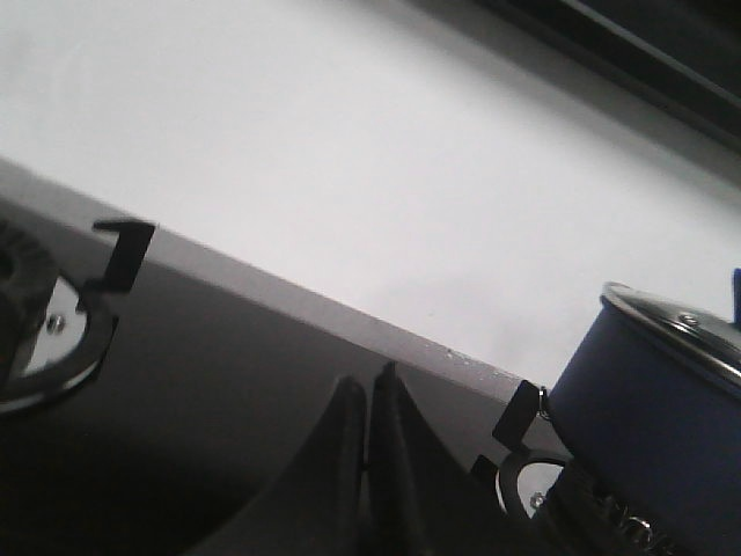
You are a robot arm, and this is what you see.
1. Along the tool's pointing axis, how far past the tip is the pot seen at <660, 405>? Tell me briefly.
Approximately 0.148 meters.
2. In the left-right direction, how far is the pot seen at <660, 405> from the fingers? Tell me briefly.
About 0.149 meters right.
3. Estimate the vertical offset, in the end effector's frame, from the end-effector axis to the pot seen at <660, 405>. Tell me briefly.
The gripper should go 0.102 meters down.
